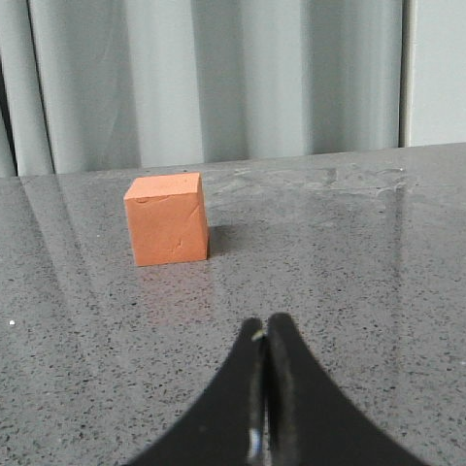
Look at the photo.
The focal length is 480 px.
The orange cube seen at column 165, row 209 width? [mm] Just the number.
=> 62
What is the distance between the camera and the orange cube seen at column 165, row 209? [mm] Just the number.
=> 391
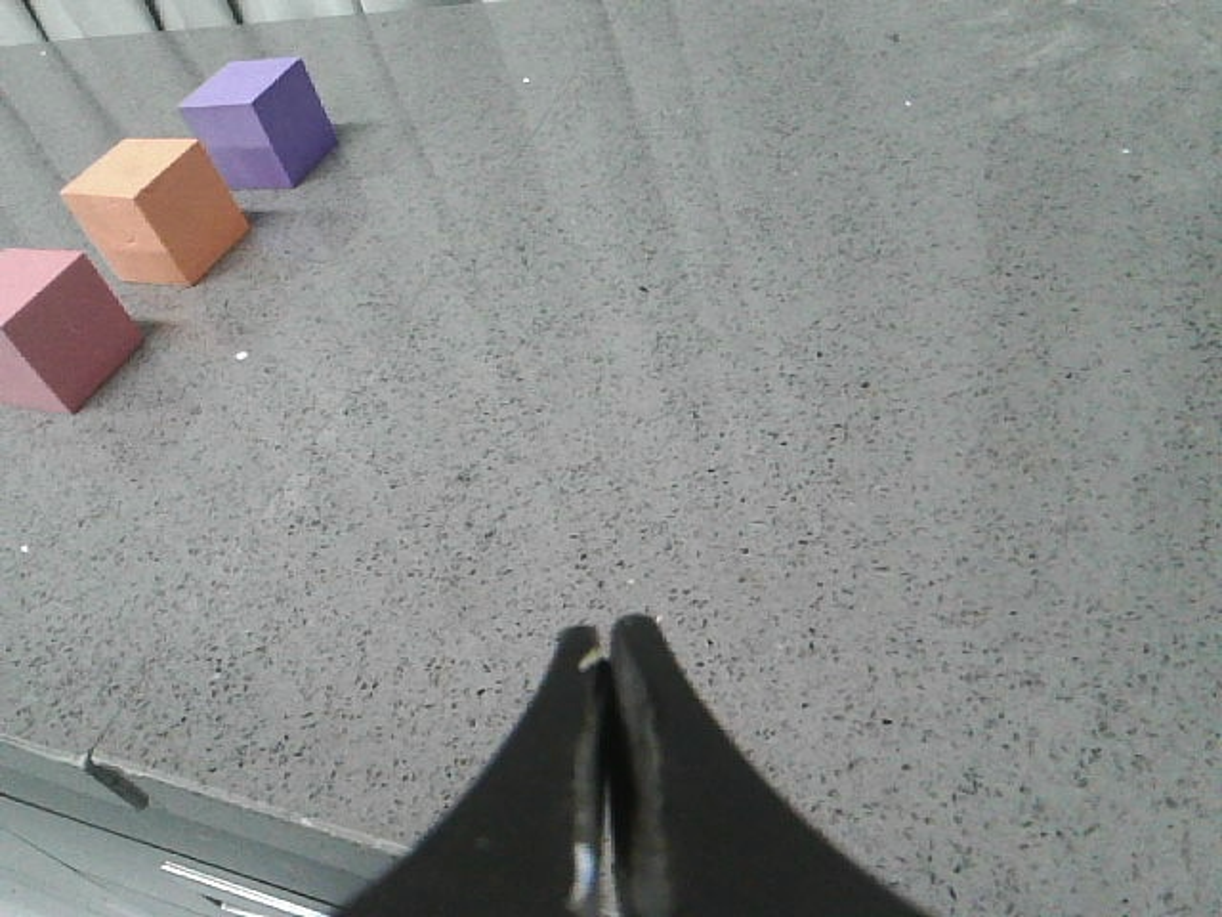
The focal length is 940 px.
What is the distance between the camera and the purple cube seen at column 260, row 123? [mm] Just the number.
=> 583
